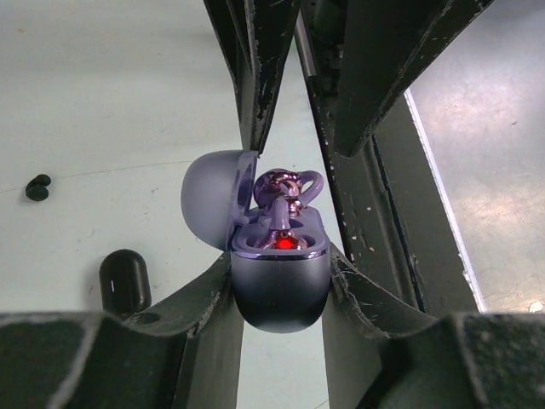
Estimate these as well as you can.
[request] Along the viewing direction, how far away is the lid at (214, 199)? Report lengths in centimetres. No need to be exact. Answer in JSON.
[reply] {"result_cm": 9}
[request] Can you measure the red light at (284, 243) to the black earbud at (37, 187)? Report lengths in centimetres. No need to be exact. Answer in JSON.
[reply] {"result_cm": 35}
[request] What's the 3D distance the glossy lilac earbud at (283, 187) to the black case at (125, 280)? Report lengths in centimetres. No need to be exact. Answer in JSON.
[reply] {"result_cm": 25}
[request] the depth at the black earbud at (37, 187)? Report lengths in centimetres. No need to be exact. Answer in JSON.
[reply] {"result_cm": 36}
[request] What depth does the camera see the black case at (125, 280) at? Report lengths in centimetres. No need to be exact. Answer in JSON.
[reply] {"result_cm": 32}
[request] How far off is the lilac charging case at (280, 294) from the lid at (214, 199)? Report lengths in centimetres. No need to be exact. Answer in JSON.
[reply] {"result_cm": 3}
